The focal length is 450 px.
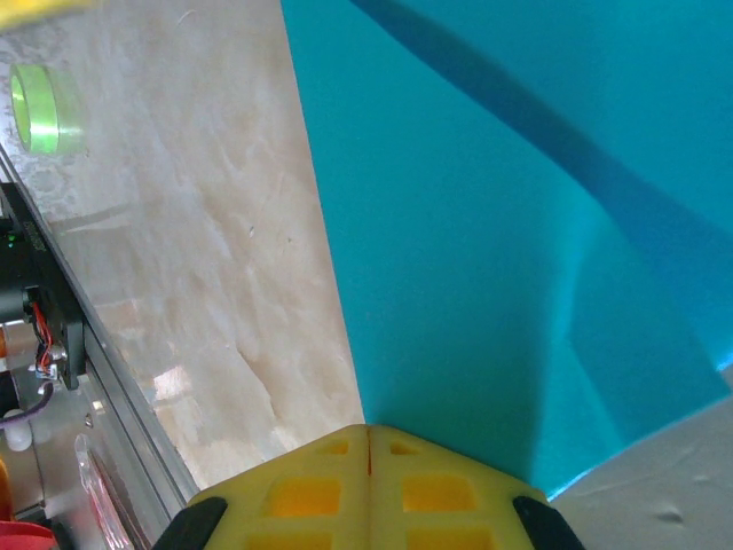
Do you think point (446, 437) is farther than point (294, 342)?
No

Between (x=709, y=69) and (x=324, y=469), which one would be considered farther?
(x=324, y=469)

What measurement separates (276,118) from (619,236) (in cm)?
7.6

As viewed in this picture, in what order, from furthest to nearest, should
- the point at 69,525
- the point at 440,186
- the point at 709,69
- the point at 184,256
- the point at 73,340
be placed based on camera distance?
1. the point at 69,525
2. the point at 73,340
3. the point at 184,256
4. the point at 440,186
5. the point at 709,69

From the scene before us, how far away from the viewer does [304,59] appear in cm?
8.7

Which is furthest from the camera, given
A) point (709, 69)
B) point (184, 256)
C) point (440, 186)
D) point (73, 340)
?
point (73, 340)

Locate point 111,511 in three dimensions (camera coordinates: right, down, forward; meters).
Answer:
(-0.148, 0.134, 0.258)

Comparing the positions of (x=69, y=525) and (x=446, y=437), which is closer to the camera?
(x=446, y=437)

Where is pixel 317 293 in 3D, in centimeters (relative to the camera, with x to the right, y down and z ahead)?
(-1.1, 0.3, 10.2)

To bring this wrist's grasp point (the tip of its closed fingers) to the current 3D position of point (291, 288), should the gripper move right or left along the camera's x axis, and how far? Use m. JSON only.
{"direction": "left", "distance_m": 0.019}

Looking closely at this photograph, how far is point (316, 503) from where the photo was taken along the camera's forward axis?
7.1 cm

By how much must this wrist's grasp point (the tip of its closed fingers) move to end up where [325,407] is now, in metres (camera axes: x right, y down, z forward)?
(-0.010, -0.005, 0.014)

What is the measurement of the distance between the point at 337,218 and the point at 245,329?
0.186ft

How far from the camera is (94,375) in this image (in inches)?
11.30

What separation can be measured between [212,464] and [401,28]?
0.16m

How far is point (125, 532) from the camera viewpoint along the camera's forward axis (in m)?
0.24

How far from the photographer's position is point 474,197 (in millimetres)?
66

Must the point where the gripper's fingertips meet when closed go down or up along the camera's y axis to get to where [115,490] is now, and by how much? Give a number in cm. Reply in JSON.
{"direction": "down", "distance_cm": 8.9}

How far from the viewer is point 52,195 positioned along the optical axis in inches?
11.09

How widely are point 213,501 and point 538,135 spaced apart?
67 millimetres

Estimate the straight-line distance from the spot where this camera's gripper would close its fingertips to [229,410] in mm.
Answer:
70

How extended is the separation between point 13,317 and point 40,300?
2.3 cm

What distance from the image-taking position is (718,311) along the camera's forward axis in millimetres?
49

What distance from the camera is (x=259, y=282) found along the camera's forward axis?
11.9 cm

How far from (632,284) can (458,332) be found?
0.088 ft

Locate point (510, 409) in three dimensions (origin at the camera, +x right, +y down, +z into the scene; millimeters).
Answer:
(22, 20, 69)

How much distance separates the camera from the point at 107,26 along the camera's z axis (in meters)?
0.17
